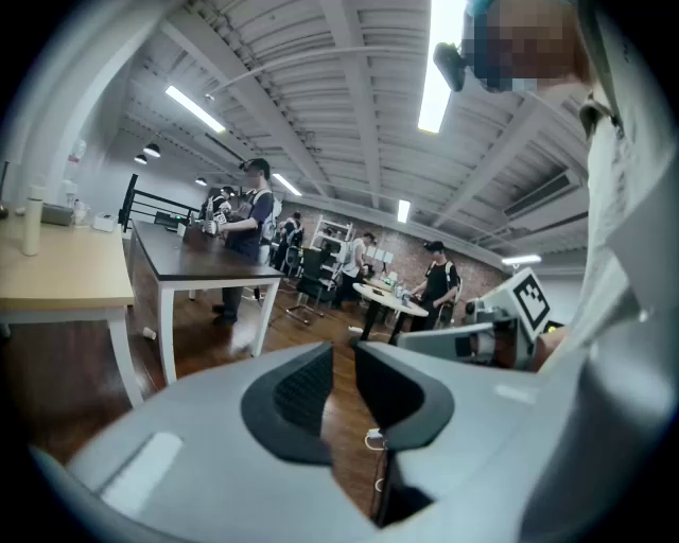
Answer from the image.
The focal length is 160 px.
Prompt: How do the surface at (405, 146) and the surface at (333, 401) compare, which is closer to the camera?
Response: surface at (333, 401)

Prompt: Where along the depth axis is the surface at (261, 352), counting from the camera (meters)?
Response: 1.19

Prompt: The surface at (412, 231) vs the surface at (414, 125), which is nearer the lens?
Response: surface at (414, 125)

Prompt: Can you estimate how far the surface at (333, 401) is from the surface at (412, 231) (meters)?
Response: 4.15

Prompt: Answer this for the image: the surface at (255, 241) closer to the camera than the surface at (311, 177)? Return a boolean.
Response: True

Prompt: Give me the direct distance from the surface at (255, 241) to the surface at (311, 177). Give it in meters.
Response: 2.81

